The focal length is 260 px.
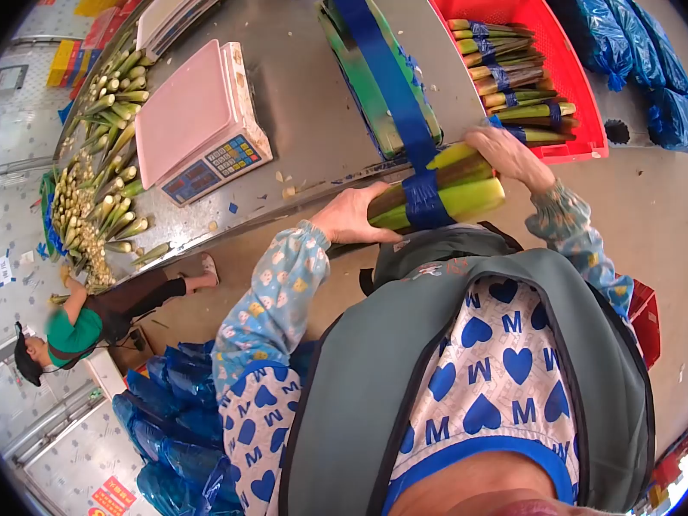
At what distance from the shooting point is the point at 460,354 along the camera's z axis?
0.171m

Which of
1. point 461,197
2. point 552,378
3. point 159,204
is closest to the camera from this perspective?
point 552,378

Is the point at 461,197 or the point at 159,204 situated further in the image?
the point at 159,204

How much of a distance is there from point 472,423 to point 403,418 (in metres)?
0.047

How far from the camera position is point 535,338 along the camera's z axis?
0.493ft

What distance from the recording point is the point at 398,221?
356mm

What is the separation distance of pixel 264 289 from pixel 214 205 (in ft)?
1.299

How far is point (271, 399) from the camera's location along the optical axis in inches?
9.34

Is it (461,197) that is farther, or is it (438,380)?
(461,197)

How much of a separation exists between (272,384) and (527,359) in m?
0.246

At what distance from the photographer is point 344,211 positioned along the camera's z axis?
0.358 meters

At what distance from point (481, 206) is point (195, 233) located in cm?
67.6

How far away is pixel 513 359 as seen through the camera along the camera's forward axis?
0.147m

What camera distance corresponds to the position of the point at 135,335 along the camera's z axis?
2.123 meters

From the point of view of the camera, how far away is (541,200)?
0.251 metres

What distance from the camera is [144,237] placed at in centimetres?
70.5

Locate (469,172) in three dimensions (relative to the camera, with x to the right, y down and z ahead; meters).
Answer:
(0.156, -0.107, 0.292)

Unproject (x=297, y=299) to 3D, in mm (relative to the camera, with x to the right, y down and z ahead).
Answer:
(-61, 55, 342)

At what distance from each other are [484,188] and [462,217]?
57 millimetres

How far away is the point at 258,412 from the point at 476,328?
0.215 meters

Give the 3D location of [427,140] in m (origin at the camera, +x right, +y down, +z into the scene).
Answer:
(0.115, -0.164, 0.328)

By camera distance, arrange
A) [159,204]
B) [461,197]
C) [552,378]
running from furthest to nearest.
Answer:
[159,204] > [461,197] > [552,378]
